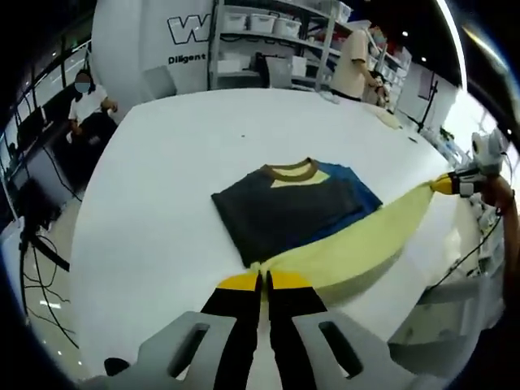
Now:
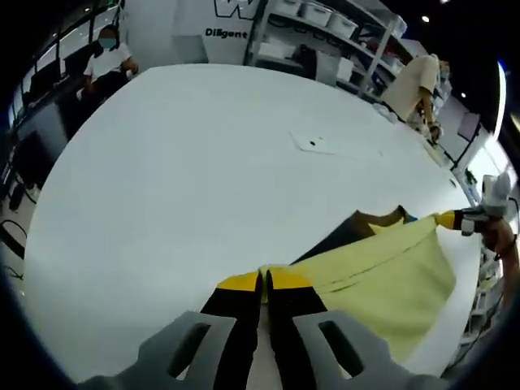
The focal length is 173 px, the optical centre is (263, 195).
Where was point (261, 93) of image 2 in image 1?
[214, 113]
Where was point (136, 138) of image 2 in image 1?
[146, 154]
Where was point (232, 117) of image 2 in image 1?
[196, 133]
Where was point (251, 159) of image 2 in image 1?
[207, 152]
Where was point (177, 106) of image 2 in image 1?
[164, 134]
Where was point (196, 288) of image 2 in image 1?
[184, 200]
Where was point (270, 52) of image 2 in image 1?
[227, 68]
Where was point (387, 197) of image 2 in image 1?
[297, 154]
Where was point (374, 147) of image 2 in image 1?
[298, 127]
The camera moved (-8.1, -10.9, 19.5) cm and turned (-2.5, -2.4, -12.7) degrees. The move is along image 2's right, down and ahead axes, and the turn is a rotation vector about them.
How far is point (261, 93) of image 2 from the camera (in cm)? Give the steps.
Same point in image 1: (214, 113)
Lens distortion: too large to triangulate
Depth by eye ≈ 38.2 cm
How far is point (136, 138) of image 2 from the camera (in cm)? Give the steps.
Same point in image 1: (146, 154)
Lens distortion: too large to triangulate
Depth by eye ≈ 19.8 cm
